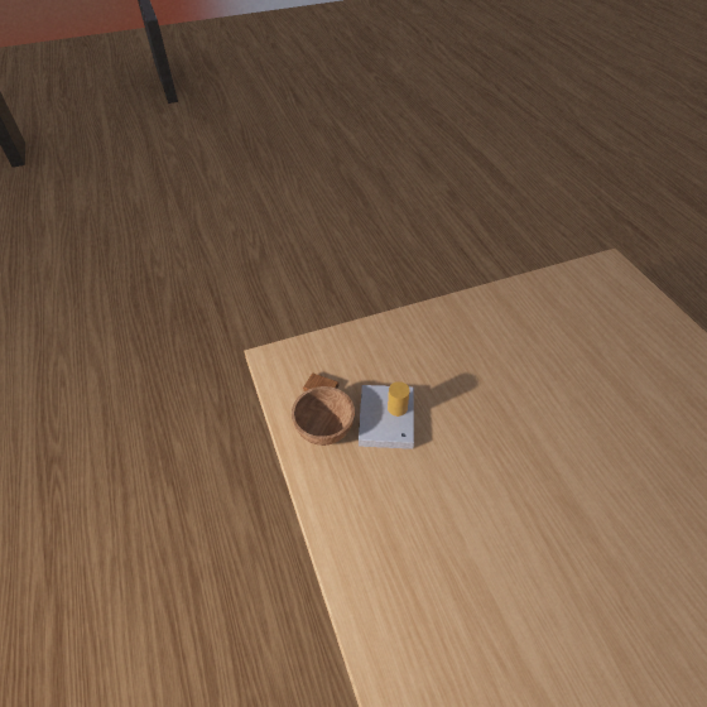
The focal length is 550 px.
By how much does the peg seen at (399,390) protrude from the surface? Roughly 2 in.
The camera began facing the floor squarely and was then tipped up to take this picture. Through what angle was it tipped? Roughly 40°.
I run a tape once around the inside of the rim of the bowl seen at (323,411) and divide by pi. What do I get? Roughly 4 in.
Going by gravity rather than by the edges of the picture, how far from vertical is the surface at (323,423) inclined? Roughly 90°.
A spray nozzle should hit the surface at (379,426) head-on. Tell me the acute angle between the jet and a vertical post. Roughly 0°.
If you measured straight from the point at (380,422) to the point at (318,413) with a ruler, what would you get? Roughly 4 in.
